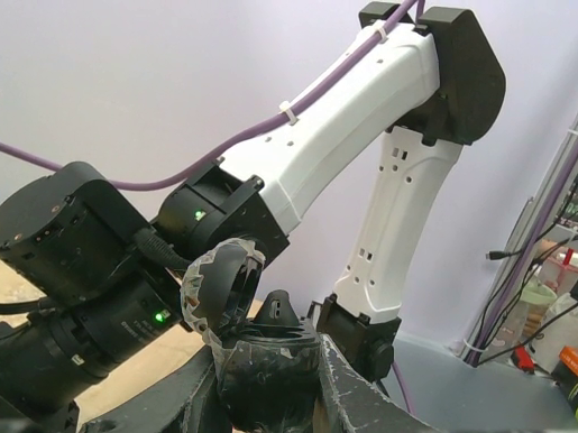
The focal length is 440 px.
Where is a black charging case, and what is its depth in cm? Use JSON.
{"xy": [263, 392], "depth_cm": 9.5}
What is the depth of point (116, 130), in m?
0.75
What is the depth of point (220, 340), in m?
0.10
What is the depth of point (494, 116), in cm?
38.3
